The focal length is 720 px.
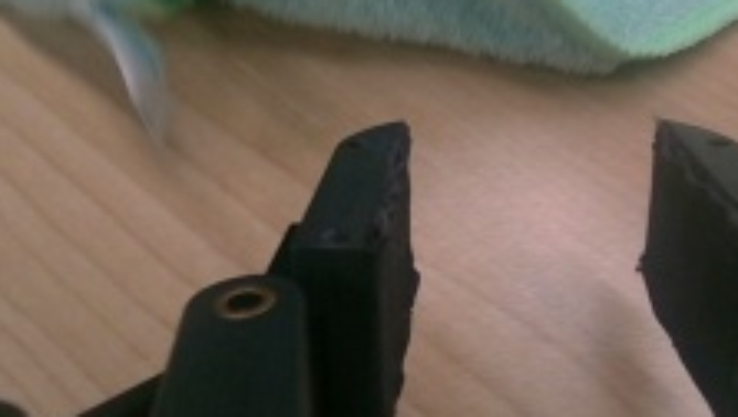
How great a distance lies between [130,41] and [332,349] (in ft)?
0.42

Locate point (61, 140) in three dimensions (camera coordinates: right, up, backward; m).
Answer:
(-0.071, 0.017, -0.180)

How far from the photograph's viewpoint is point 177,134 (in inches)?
6.82

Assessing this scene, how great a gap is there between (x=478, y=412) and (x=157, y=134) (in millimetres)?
97

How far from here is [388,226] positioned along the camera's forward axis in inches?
3.11

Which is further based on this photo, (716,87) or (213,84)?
(213,84)

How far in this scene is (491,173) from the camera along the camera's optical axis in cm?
15.2

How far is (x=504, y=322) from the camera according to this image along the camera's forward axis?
140 mm

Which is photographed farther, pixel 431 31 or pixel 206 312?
pixel 431 31

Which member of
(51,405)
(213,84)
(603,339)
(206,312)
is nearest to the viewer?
(206,312)

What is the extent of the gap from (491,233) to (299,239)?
79 millimetres

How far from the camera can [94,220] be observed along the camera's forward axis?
169mm

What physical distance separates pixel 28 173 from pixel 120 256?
0.03 meters

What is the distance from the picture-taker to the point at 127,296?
0.16m

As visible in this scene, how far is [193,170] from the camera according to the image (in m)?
0.17

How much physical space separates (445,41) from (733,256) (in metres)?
0.10

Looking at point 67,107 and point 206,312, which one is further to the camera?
point 67,107

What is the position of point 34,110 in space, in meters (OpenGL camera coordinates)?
(-0.080, 0.024, -0.185)

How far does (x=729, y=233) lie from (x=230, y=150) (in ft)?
0.39

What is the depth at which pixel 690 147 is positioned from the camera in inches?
3.43

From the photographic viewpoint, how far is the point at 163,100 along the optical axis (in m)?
0.18

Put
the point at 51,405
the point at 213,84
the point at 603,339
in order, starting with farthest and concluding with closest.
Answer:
the point at 213,84 > the point at 51,405 > the point at 603,339

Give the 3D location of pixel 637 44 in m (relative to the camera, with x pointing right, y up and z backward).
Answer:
(0.060, 0.036, -0.152)
